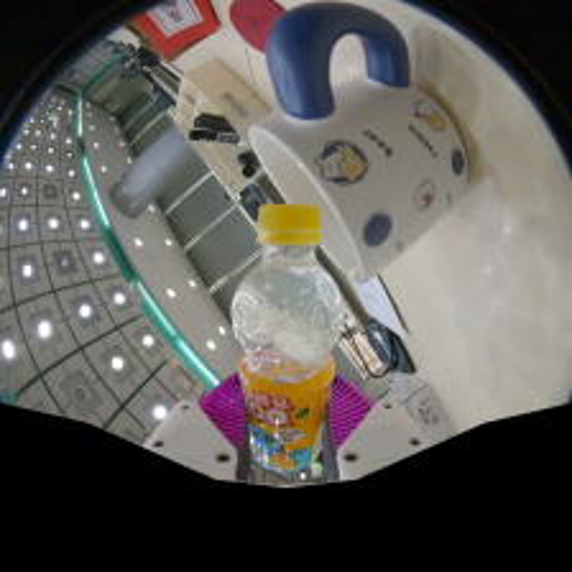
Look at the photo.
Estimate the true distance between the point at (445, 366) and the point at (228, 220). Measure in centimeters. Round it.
about 564 centimeters
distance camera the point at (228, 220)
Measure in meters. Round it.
about 5.36 meters
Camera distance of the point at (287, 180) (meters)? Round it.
about 0.13 meters
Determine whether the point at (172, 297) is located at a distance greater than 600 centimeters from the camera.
no
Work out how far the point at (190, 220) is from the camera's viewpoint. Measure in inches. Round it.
about 215 inches
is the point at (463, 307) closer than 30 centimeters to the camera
yes
